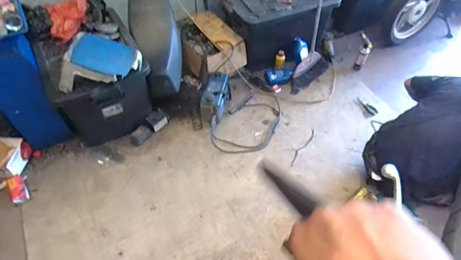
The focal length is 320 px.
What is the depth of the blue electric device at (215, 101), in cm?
196.1
